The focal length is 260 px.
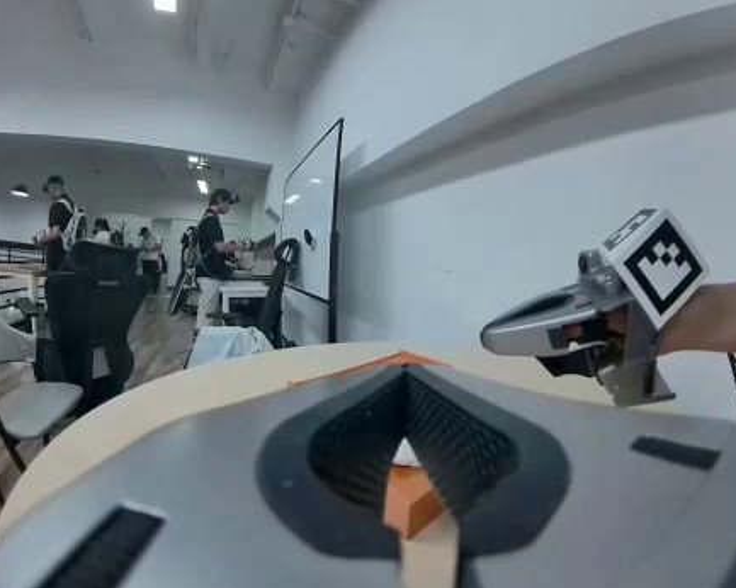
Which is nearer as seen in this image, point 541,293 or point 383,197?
point 541,293

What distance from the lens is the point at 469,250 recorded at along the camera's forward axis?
855mm

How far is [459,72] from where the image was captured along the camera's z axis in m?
0.608

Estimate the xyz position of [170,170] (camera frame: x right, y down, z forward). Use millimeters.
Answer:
(-3793, -2102, 3916)

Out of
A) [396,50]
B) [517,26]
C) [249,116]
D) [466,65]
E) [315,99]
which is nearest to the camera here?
[517,26]

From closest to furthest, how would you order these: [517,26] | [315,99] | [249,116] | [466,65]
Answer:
[517,26]
[466,65]
[315,99]
[249,116]

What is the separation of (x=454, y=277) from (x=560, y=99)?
2.307 ft

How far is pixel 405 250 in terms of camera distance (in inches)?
46.48

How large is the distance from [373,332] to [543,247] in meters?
1.026

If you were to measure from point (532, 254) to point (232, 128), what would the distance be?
3279mm

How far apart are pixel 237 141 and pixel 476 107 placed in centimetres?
291.8

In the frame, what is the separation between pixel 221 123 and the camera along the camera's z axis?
237.7cm

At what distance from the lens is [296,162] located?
7.929ft

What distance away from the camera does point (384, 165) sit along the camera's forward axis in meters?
1.148

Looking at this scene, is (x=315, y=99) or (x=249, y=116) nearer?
(x=315, y=99)

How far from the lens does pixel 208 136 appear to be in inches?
92.42

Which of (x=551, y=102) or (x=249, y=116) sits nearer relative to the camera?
(x=551, y=102)

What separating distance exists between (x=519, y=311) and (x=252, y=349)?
134.8cm

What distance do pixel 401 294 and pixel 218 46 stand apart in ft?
10.761

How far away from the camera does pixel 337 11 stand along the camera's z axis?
1.362 metres

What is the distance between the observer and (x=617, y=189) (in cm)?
41.3

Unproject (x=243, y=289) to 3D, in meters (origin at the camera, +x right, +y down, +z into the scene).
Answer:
(-1.142, -0.013, 2.307)

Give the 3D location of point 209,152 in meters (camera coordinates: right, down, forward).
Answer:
(-1.833, -1.495, 2.403)
